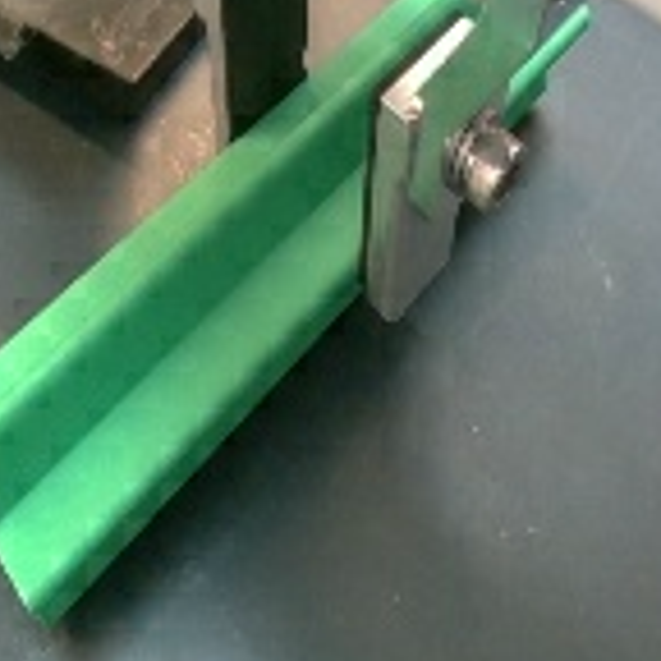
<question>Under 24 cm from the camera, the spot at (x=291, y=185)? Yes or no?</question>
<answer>yes</answer>
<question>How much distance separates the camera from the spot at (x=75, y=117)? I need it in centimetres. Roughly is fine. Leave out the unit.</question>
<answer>18</answer>
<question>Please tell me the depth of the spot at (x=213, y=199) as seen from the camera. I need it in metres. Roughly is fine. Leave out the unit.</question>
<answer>0.14</answer>
